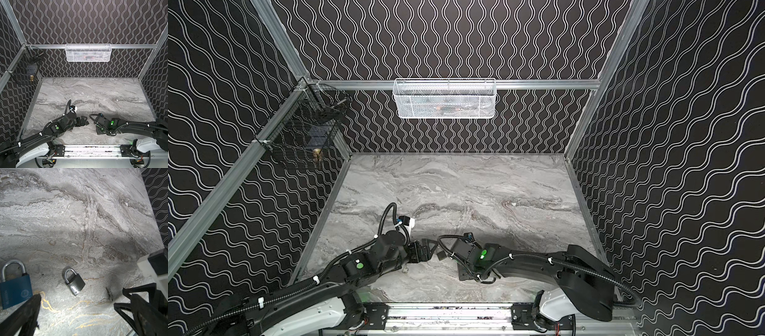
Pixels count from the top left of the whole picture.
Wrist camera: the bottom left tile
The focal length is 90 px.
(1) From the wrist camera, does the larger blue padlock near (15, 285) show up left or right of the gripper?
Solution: Should be left.
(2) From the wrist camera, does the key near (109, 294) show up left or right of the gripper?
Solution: Should be right.
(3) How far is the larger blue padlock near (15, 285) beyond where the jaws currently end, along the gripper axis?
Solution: It's 4.0cm.
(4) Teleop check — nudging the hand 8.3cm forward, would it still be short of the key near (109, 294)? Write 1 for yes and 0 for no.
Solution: 1
